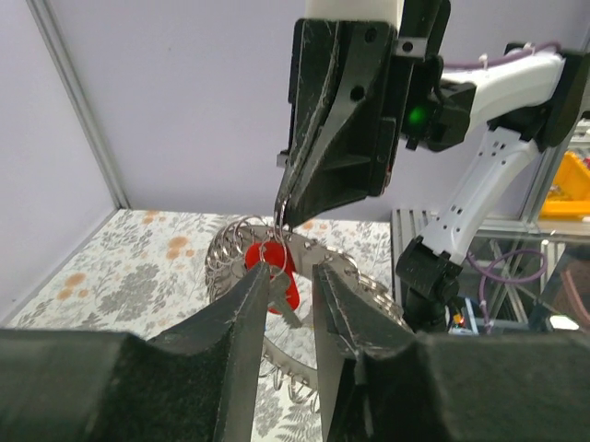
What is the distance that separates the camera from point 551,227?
777mm

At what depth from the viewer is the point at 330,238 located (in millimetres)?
799

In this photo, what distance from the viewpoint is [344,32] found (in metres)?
0.197

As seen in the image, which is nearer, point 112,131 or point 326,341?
point 326,341

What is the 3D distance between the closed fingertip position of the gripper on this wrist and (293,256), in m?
0.022

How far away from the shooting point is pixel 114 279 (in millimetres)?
739

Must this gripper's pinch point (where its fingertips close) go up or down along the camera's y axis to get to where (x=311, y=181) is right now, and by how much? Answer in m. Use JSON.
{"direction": "up", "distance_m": 0.040}

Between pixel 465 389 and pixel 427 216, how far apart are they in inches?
34.08

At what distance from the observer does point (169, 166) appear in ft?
2.977

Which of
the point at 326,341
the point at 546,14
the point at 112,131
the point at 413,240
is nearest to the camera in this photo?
the point at 326,341

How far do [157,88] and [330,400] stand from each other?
0.849 metres

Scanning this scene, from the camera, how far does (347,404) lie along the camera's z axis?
6.1 cm

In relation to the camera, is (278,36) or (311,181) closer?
(311,181)

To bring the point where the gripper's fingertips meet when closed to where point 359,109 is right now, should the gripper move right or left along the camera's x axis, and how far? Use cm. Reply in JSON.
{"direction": "right", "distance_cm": 3.6}

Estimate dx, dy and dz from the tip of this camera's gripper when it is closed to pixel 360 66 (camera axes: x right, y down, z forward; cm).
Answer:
(3.8, -10.3, 4.0)

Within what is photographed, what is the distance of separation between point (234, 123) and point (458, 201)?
0.514m

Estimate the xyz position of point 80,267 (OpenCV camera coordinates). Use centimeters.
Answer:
(-47.3, 9.2, 77.7)

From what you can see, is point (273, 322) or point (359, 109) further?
point (273, 322)

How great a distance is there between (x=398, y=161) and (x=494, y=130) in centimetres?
31.4

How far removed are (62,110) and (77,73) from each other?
9.1 centimetres

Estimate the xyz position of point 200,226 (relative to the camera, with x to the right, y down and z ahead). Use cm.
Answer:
(-23.4, 0.1, 87.0)

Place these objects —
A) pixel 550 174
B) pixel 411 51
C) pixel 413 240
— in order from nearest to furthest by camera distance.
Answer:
pixel 411 51, pixel 413 240, pixel 550 174

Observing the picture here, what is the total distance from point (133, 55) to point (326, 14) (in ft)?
2.317

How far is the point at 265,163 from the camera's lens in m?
0.855

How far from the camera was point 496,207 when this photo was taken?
803 millimetres

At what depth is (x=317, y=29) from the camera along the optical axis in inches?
7.80

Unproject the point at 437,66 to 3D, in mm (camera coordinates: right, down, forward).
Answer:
(115, -130, 291)
